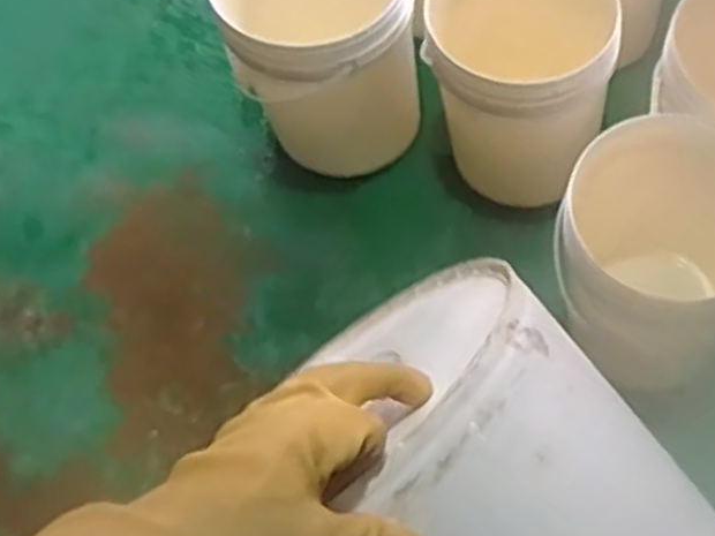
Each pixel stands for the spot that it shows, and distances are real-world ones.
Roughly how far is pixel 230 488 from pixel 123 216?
1433mm

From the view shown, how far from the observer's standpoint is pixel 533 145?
1.58 m

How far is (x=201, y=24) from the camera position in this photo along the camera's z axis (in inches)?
78.20

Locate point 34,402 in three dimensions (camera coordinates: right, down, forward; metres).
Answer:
(-0.508, 0.225, 1.667)

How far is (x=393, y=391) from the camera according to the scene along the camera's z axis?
20.66 inches

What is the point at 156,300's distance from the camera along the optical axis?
5.808 ft

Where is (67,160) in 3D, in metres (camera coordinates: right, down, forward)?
(-0.510, -0.200, 1.860)

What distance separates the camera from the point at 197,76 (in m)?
1.94

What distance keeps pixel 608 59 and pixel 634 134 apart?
14.4cm

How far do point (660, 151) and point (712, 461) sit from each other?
0.53 metres

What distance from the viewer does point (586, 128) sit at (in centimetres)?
149.9

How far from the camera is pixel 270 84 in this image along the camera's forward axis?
1.61m

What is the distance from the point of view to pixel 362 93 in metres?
1.56

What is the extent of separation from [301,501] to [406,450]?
0.07m

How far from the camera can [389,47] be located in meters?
1.50

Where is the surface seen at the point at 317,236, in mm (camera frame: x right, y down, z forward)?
(-56, -56, 1682)
